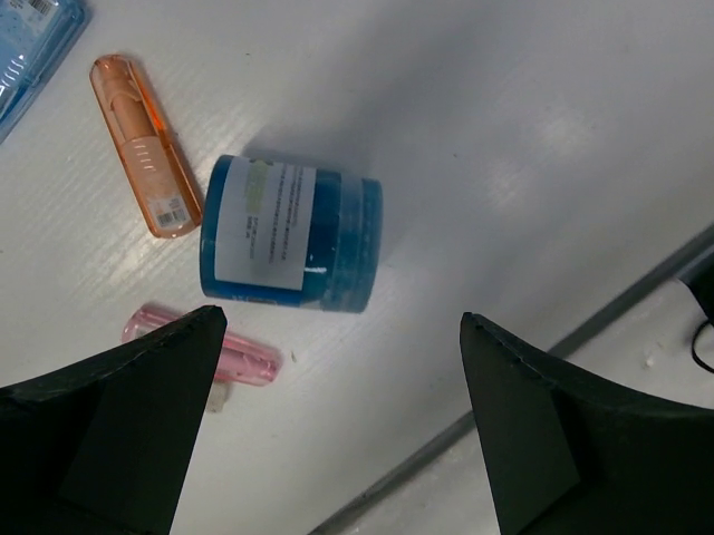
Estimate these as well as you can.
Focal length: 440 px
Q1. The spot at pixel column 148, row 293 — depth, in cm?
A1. 23.6cm

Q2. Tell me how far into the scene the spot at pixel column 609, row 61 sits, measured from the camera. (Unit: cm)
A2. 22.1cm

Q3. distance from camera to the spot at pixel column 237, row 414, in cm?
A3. 26.7cm

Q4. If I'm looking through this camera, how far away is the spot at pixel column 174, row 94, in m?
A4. 0.206m

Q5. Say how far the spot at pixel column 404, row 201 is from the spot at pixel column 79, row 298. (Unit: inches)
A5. 7.1in

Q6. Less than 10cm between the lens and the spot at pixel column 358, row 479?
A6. no

